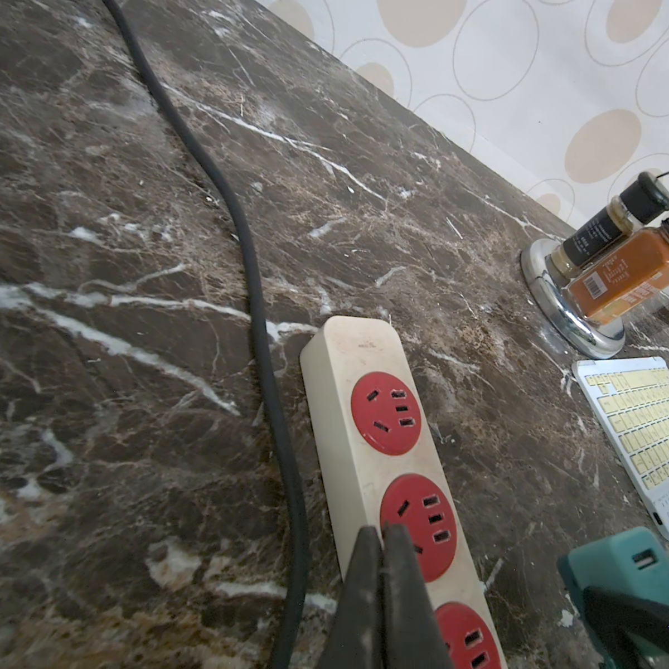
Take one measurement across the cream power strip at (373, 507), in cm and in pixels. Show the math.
Physical size ≈ 5.2 cm
Edges: (331, 521), (446, 483)
Apparent size = √((446 − 331)² + (521 − 483)²) = 121 px
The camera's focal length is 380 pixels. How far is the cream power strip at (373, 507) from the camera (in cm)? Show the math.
Depth = focal length × physical size / apparent size = 380 × 5.2 / 121 = 16.3 cm
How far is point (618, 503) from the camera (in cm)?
28.5
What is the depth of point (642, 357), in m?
0.461
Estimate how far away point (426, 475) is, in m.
0.163
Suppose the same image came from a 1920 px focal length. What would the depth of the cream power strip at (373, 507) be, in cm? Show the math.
Depth = focal length × physical size / apparent size = 1920 × 5.2 / 121 = 82.5 cm
